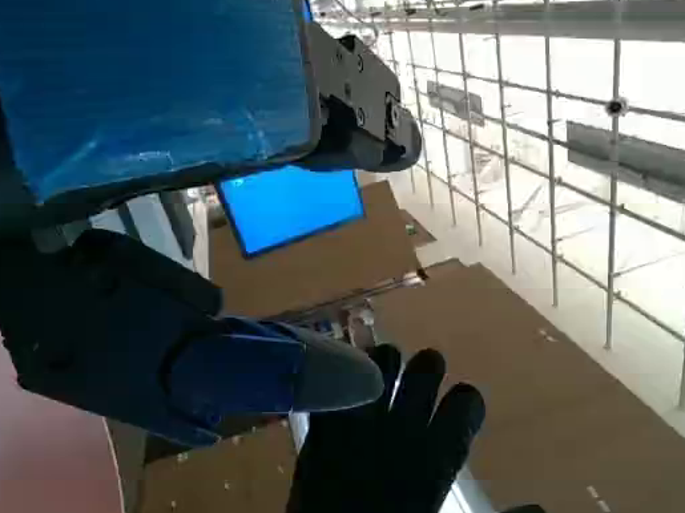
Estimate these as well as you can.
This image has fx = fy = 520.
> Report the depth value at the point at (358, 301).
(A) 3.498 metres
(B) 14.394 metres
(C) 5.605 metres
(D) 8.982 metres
(A) 3.498 metres
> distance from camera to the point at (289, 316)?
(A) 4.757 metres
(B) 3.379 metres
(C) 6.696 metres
(B) 3.379 metres
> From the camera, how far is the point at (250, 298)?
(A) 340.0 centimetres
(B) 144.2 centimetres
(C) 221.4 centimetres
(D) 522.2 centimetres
(A) 340.0 centimetres
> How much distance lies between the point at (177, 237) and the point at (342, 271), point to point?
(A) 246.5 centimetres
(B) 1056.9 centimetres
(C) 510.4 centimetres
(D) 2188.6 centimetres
(A) 246.5 centimetres
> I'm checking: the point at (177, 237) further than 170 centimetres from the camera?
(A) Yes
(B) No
(B) No
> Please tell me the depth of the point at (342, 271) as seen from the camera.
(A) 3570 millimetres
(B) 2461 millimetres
(A) 3570 millimetres
